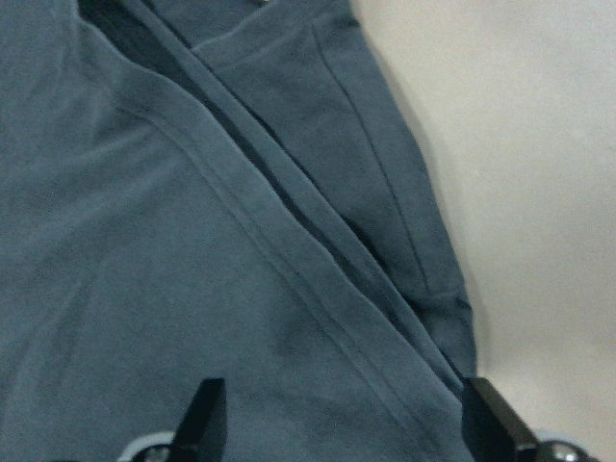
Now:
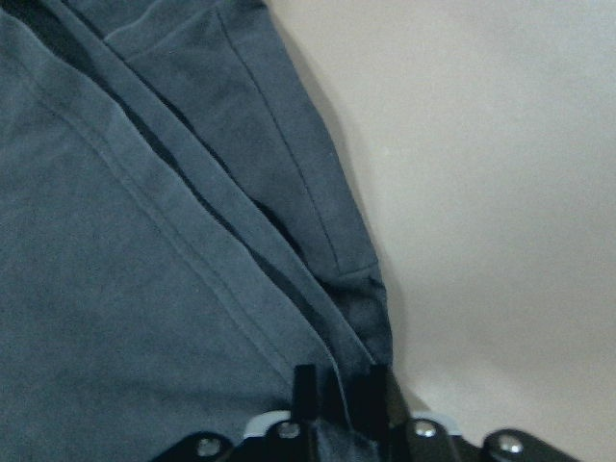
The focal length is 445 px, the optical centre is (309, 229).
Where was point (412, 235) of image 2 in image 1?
[500, 257]
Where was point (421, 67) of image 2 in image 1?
[513, 91]
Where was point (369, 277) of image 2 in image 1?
[456, 298]
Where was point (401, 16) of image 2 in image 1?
[495, 39]
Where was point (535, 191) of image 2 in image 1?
out of view
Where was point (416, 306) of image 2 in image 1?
[502, 327]
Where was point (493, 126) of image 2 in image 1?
[586, 152]
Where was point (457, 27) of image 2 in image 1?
[552, 52]
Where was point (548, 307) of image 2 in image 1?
out of view
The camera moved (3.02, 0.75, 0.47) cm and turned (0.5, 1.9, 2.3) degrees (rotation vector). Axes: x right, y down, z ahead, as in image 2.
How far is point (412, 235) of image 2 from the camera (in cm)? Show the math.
In image 1: (500, 257)
Lens distortion: small
Without the rotation = (500, 257) rotated by (-0.5, -1.9, -2.3) degrees = (484, 253)
Parallax in x = 484 − 412 = 72 px
Pixels from centre = 484 − 309 = 175 px
Depth = (focal length × move right − pixels from centre × move ahead) ÷ parallax = (445 × 3.02 − 175 × 0.47) ÷ 72 = (1343.9 − 82.25) ÷ 72 = 1261.65 ÷ 72 = 17.5 cm
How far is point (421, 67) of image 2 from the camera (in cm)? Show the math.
In image 1: (513, 91)
Lens distortion: small
Without the rotation = (513, 91) rotated by (-0.5, -1.9, -2.3) degrees = (489, 90)
Parallax in x = 489 − 421 = 68 px
Pixels from centre = 489 − 309 = 180 px
Depth = (focal length × move right − pixels from centre × move ahead) ÷ parallax = (445 × 3.02 − 180 × 0.47) ÷ 68 = (1343.9 − 84.6) ÷ 68 = 1259.3 ÷ 68 = 18.5 cm
